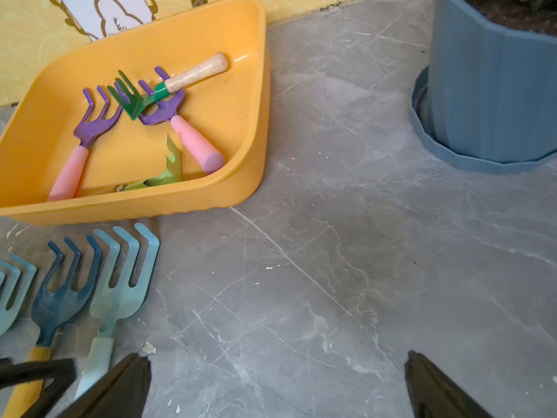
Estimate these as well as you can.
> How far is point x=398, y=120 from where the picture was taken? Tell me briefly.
Relative to the camera, point x=398, y=120 sits at a depth of 0.288 meters.
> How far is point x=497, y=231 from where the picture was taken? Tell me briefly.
Relative to the camera, point x=497, y=231 sits at a depth of 0.228 meters.
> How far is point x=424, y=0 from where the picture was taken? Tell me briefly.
Relative to the camera, point x=424, y=0 sits at a depth of 0.353 meters.
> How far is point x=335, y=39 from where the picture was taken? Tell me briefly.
Relative to the camera, point x=335, y=39 sits at a depth of 0.362 meters.
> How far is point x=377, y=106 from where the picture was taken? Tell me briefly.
Relative to the camera, point x=377, y=106 sits at a depth of 0.301 meters.
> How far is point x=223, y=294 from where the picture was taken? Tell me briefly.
Relative to the camera, point x=223, y=294 sits at a depth of 0.256 meters.
